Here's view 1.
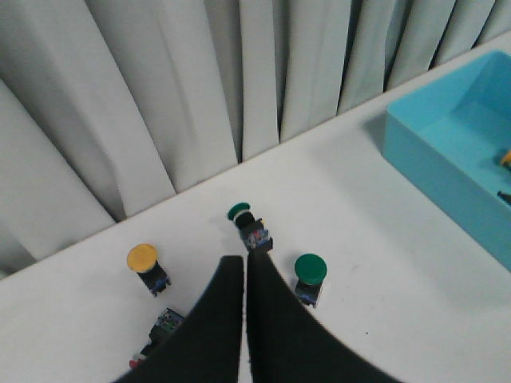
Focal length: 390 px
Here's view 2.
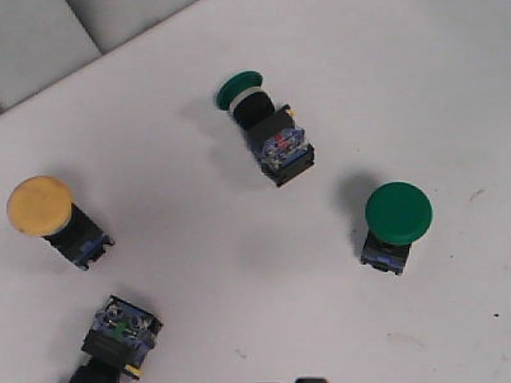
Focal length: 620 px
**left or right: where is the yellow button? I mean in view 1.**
left

